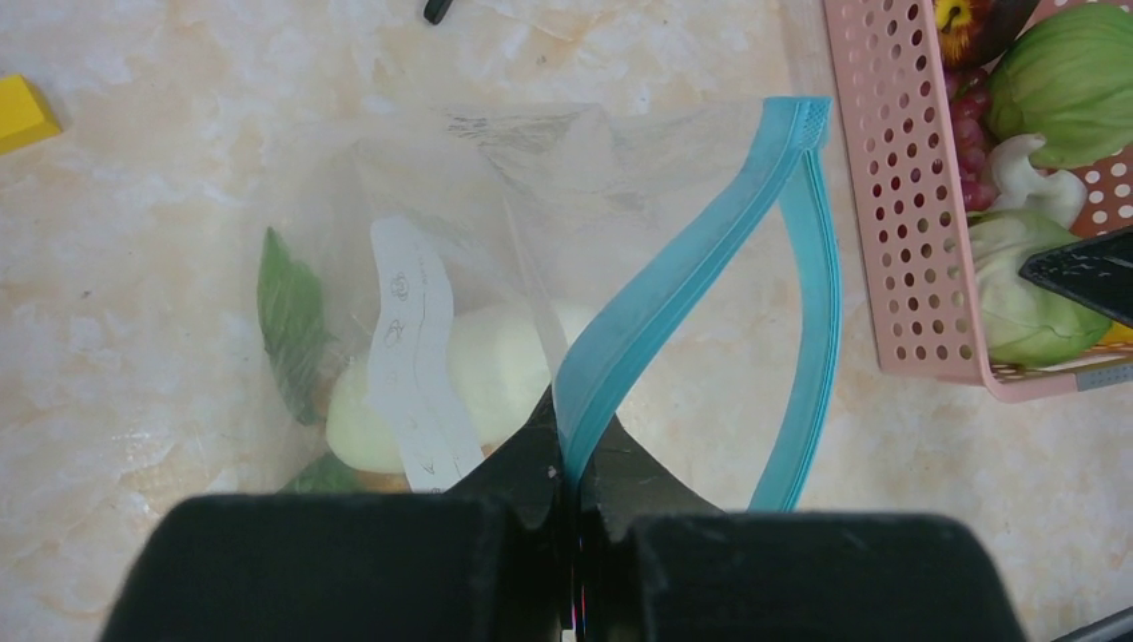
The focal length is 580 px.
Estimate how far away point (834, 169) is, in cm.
38.5
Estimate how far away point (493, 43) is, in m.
0.333
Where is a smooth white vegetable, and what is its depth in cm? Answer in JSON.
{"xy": [1048, 194], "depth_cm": 38.0}
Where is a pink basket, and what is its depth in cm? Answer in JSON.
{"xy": [883, 30], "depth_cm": 34.3}
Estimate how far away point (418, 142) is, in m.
0.319
